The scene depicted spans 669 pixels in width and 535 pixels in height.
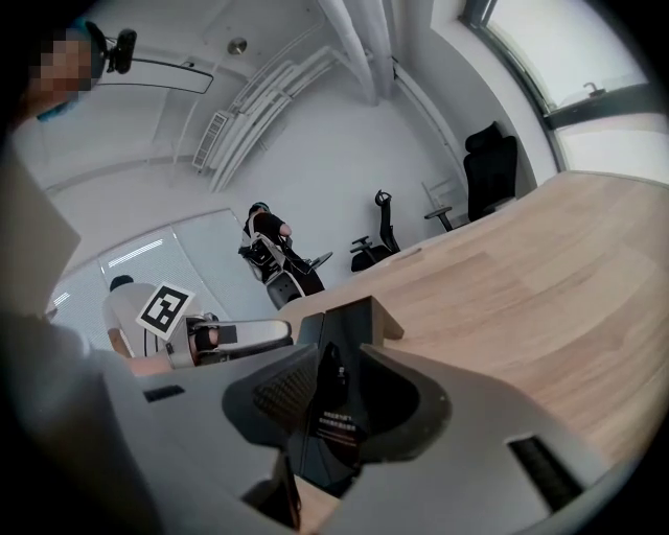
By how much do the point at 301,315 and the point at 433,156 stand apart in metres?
2.17

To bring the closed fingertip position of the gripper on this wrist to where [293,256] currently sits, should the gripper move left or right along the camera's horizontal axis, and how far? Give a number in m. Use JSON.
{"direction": "left", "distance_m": 0.394}

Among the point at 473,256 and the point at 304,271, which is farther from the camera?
the point at 304,271

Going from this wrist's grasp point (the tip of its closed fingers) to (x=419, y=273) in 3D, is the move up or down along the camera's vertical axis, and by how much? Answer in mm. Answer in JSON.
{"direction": "up", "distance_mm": 43}

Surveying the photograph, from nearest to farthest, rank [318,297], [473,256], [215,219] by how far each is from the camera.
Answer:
[473,256] < [318,297] < [215,219]

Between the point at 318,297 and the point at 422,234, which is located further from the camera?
the point at 422,234

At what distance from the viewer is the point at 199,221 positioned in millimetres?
1918

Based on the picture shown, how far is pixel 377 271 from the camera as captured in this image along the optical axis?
51.3cm

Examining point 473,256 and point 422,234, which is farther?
point 422,234

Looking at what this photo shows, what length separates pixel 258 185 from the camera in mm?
2334

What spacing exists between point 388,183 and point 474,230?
5.797ft

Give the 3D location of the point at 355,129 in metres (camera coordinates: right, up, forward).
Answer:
(0.240, 1.775, 1.611)

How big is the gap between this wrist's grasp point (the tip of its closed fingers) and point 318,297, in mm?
549

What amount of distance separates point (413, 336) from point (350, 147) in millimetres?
2256

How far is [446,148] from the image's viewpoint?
3.796 feet

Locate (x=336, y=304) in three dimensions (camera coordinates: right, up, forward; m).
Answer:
(-0.003, -0.109, 0.479)

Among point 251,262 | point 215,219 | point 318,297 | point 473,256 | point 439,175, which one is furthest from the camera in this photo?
point 215,219

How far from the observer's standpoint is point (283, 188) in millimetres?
2231

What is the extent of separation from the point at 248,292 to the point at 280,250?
4.550 ft

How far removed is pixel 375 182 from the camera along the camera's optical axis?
182.9 centimetres

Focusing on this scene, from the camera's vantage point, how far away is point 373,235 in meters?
2.10

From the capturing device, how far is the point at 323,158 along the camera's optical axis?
1888 mm

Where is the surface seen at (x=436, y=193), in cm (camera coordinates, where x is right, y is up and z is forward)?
(119.7, 90.7, 161.8)

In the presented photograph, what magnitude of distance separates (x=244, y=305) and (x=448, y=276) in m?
2.51

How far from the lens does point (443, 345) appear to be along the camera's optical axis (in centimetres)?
16.4

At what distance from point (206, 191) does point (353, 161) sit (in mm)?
2444

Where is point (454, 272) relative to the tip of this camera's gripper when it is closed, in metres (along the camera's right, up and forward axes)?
(0.234, 0.047, 0.159)
